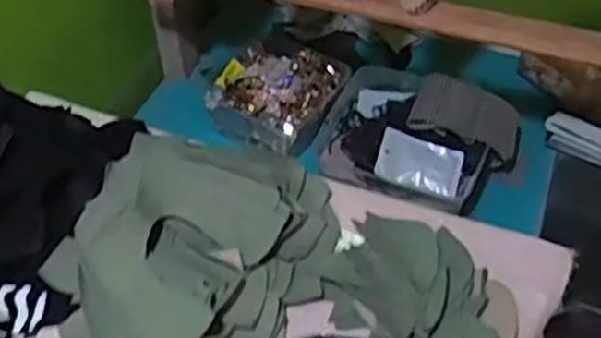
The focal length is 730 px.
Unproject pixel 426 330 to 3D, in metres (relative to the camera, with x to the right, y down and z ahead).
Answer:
(0.105, 0.134, 0.613)

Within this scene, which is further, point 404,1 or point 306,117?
point 306,117

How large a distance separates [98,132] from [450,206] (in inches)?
15.58

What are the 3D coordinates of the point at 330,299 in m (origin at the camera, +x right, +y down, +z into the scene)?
(0.027, 0.118, 0.666)

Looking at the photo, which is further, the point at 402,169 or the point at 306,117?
the point at 306,117

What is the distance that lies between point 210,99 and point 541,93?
476 millimetres

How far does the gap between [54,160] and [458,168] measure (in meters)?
0.45

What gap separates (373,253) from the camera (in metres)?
0.67

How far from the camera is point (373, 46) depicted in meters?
1.13

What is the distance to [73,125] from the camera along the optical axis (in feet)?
2.51

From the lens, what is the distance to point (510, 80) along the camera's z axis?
108.2 centimetres

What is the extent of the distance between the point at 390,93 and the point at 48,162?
1.495 ft

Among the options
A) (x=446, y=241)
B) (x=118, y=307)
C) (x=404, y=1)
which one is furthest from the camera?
(x=404, y=1)

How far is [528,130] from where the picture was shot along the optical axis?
956 mm

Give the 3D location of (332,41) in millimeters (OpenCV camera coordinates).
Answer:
(52, -205, 1157)

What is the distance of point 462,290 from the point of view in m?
0.64

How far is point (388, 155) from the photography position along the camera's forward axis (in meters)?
0.85

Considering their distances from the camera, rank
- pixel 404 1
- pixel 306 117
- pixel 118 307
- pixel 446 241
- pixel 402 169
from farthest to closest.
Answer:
pixel 306 117 → pixel 402 169 → pixel 404 1 → pixel 446 241 → pixel 118 307

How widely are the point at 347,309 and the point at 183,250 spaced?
0.511 feet

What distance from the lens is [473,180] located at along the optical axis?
852mm

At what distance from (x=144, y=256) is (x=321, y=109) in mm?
393

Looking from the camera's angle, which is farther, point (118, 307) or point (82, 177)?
point (82, 177)

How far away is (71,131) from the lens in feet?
2.48
